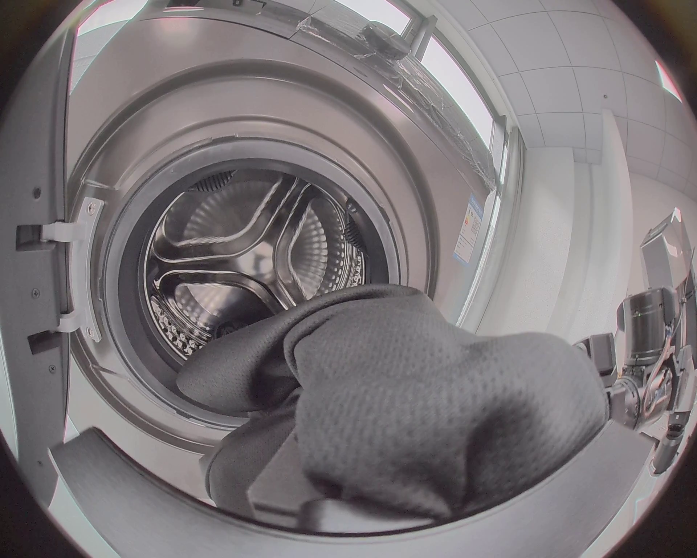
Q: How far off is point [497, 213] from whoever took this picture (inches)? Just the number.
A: 64.7
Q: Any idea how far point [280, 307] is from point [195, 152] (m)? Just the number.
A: 0.401
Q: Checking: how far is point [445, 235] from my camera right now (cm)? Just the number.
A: 24.6
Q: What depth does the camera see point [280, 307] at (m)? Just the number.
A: 0.459
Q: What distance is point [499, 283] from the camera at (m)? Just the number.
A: 1.712
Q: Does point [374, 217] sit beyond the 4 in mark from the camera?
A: yes
